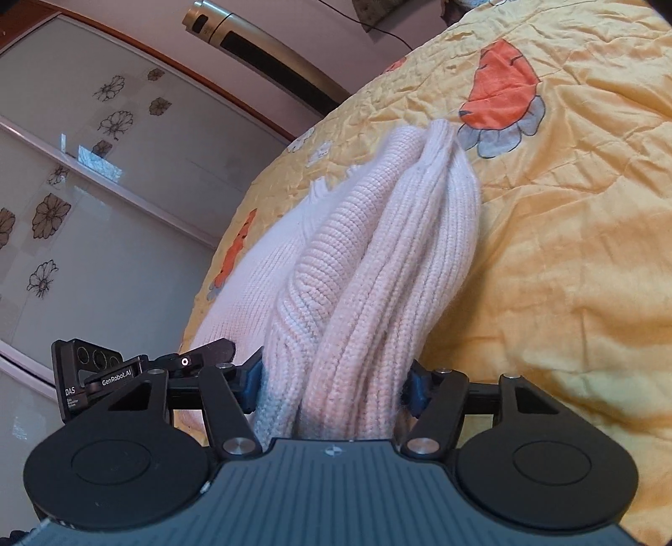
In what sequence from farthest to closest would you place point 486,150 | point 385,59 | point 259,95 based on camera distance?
1. point 259,95
2. point 385,59
3. point 486,150

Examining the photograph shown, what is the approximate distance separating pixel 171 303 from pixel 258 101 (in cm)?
104.1

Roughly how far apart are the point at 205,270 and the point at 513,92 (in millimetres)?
1076

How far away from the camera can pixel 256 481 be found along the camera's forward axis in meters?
0.05

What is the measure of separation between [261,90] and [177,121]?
433 millimetres

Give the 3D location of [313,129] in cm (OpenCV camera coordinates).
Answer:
(-4.1, -33.9, 63.5)

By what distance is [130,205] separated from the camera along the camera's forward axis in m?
0.92

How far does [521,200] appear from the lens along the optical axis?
16.0 centimetres

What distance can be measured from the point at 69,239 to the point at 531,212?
1.16 meters

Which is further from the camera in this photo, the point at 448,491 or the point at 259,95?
the point at 259,95

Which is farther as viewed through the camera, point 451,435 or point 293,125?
point 293,125

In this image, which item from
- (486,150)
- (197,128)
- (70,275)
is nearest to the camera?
(486,150)

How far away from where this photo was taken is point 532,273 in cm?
13.9

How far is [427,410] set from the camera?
71mm

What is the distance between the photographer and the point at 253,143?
134.3 cm

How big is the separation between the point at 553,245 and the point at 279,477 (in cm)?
16.1

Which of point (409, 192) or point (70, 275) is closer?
point (409, 192)

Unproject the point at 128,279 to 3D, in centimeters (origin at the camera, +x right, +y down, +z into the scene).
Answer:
(-67.4, -1.2, 88.2)

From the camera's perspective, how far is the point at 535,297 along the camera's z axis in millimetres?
133

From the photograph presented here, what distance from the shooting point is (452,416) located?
0.221 ft

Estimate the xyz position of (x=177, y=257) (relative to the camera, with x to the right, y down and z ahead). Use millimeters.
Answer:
(-550, -89, 1014)

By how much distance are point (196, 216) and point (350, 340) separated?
3.694 feet

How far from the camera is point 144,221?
0.95 m
